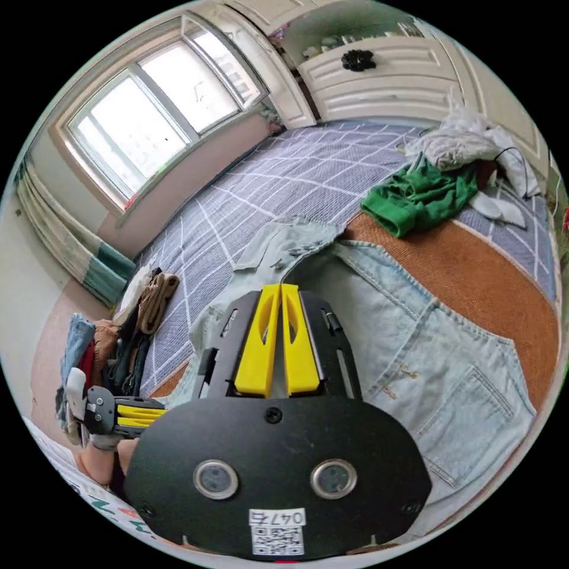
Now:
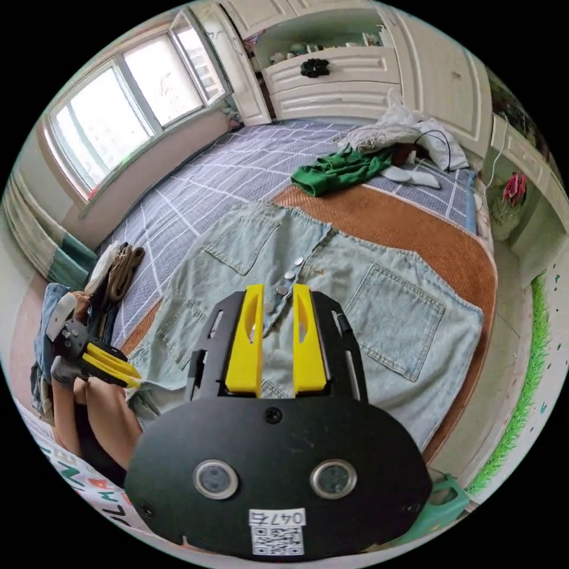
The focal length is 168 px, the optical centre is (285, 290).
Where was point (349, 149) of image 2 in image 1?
[424, 162]
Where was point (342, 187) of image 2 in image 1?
[432, 225]
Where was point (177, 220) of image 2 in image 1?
[215, 245]
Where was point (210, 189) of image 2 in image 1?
[253, 207]
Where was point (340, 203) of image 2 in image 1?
[432, 253]
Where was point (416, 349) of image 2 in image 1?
out of view
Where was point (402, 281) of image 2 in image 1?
[491, 393]
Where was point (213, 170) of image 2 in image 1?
[255, 181]
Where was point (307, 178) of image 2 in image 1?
[388, 209]
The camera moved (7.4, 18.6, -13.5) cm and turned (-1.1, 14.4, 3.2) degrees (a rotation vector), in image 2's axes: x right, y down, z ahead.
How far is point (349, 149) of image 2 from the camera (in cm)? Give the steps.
Match in image 1: (424, 162)
Lens distortion: too large to triangulate
Estimated depth ≈ 66.1 cm
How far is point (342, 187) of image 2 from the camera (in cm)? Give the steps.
Match in image 1: (432, 225)
Lens distortion: too large to triangulate
Estimated depth ≈ 54.8 cm
